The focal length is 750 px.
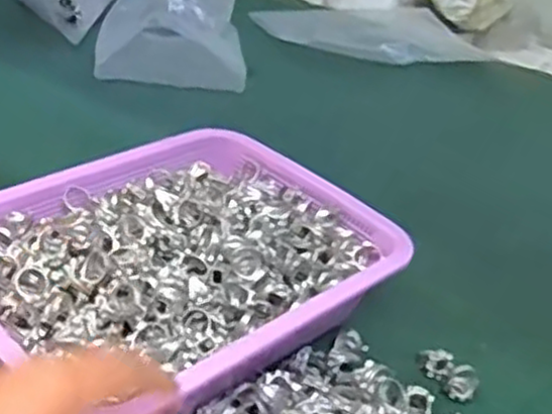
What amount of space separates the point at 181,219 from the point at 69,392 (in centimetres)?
27.3

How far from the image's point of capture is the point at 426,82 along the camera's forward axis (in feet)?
3.309

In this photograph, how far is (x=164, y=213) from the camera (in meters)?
0.538

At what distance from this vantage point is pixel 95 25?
0.981m

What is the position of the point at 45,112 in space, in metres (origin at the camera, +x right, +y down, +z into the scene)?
(-0.264, -0.107, 0.818)

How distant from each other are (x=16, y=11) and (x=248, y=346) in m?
0.753

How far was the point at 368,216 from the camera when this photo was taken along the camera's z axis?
58.0 cm

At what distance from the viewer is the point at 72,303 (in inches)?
17.86

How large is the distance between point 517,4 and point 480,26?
0.200 m

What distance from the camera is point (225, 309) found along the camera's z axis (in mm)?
486

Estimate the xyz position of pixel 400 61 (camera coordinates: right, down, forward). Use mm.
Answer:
(162, -199, 1040)

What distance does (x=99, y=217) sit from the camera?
1.715 ft

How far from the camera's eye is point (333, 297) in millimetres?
488

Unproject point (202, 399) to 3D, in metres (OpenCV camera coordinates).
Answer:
(-0.050, 0.124, 0.481)

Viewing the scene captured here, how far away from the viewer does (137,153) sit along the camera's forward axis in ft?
1.981
